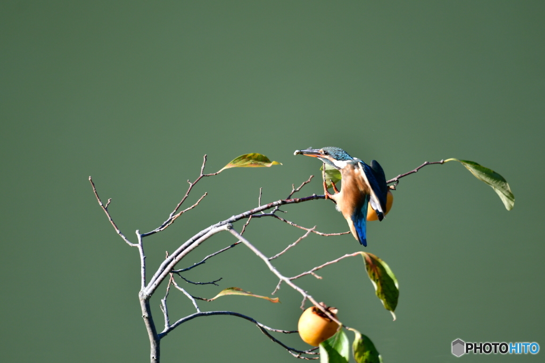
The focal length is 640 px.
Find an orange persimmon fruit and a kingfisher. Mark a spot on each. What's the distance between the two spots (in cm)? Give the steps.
Orange persimmon fruit: at (317, 325), depth ≈ 76.4 cm
Kingfisher: at (354, 187), depth ≈ 82.8 cm
Difference across the image ≈ 17.2 cm
Depth difference = 82.8 - 76.4 = 6.4 cm
Distance = sqrt(difference across the image^2 + depth difference^2) = sqrt(17.2^2 + 6.4^2) = 18.4 cm
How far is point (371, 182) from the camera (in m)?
0.811
